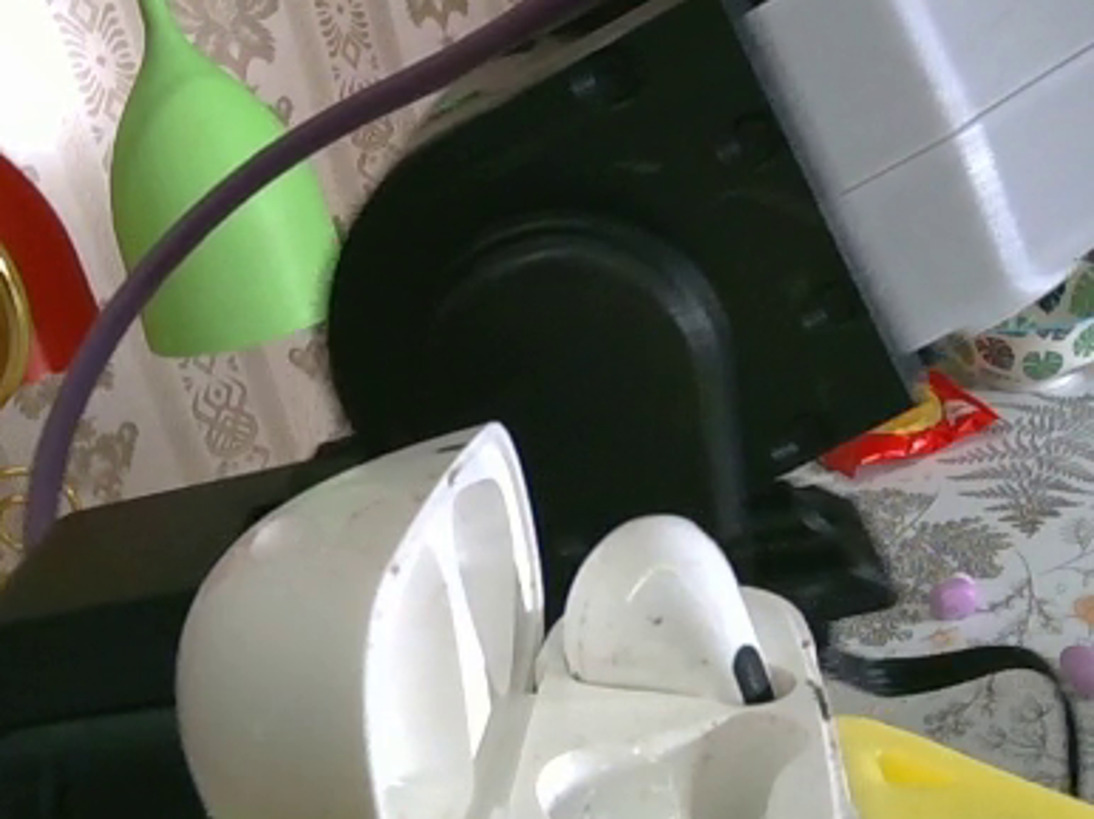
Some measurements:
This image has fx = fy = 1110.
(1) Swiping on a touchscreen showing this image from the lid straight over to the earbud near x=653, y=622, would the swipe go left or right?
Solution: right
(2) Does the lid sit sideways between the earbud near x=653, y=622 and the image's right edge?
Solution: no
